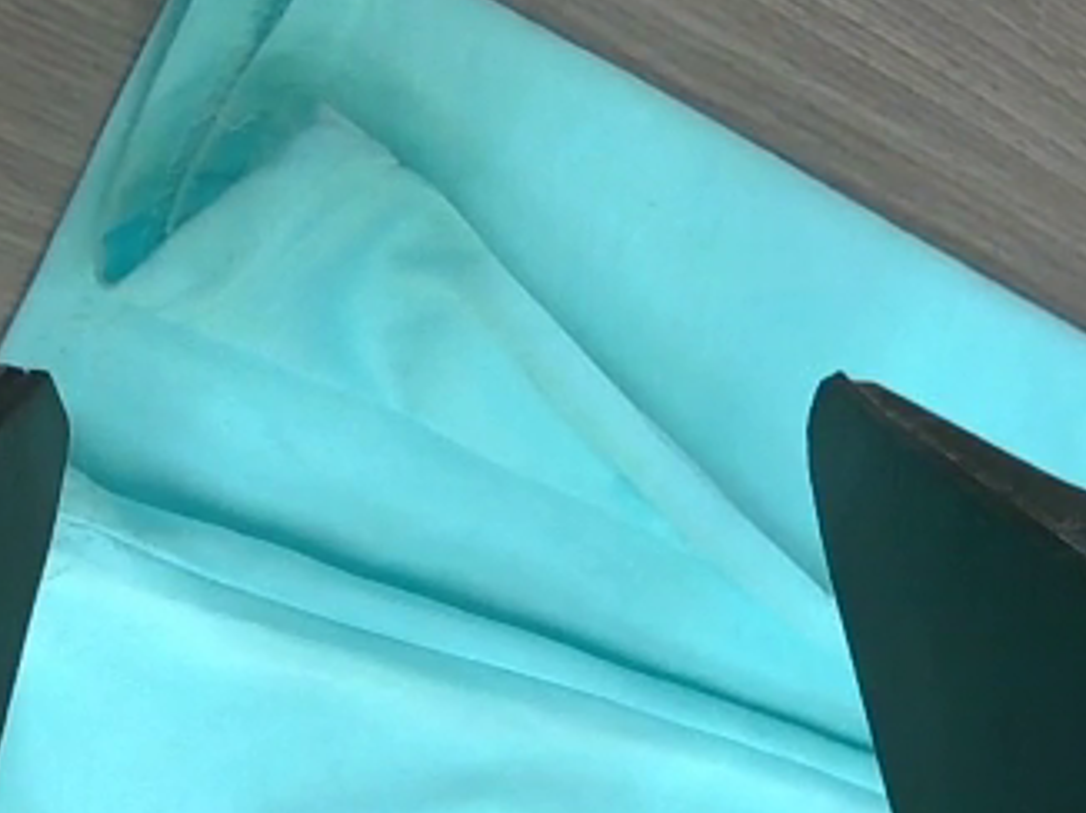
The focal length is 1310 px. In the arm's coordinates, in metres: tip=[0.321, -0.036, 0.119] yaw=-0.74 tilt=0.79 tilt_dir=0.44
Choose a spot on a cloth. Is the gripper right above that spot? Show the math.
Cloth: at (434, 708)
Where the gripper would land: (244, 261)
Gap right in the picture ≈ 0.039 m
Gap up in the picture ≈ -0.098 m
Picture right, in the arm's axes = (cos(yaw), sin(yaw)) = (cos(-0.74), sin(-0.74)) = (0.738, -0.674)
Picture up, in the arm's axes = (-sin(yaw), cos(yaw)) = (0.674, 0.738)
Move = gap right × picture right + gap up × picture up = 0.039 × (0.738, -0.674) + (-0.098) × (0.674, 0.738) = (-0.037, -0.099) m
New position = tip + move = (0.321, -0.036) + (-0.037, -0.099) = (0.284, -0.135) m
Length of the move = √((-0.037)² + (-0.099)²) = 0.106 m
Lined up (within 0.02 m)? 0.106 ≥ 0.02, so no
